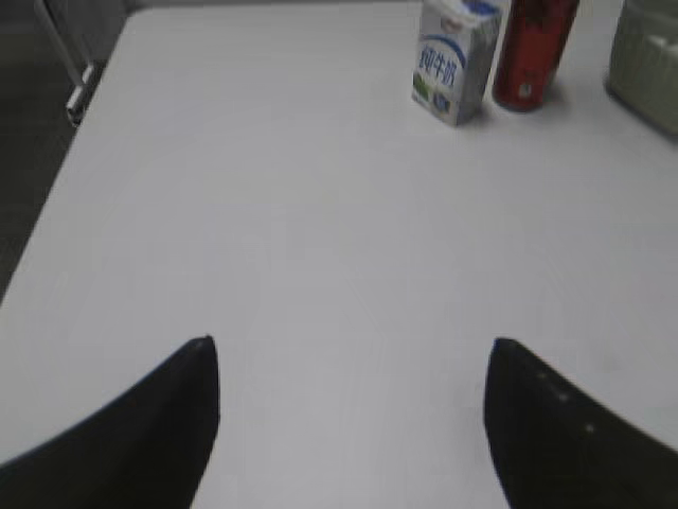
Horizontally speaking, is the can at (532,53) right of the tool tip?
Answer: yes
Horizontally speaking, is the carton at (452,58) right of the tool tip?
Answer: yes
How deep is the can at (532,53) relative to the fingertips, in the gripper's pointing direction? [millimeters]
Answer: The can at (532,53) is 401 millimetres ahead.
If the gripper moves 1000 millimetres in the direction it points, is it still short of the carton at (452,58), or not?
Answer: no
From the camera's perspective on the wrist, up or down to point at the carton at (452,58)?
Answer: Shift up, then it points at the carton at (452,58).
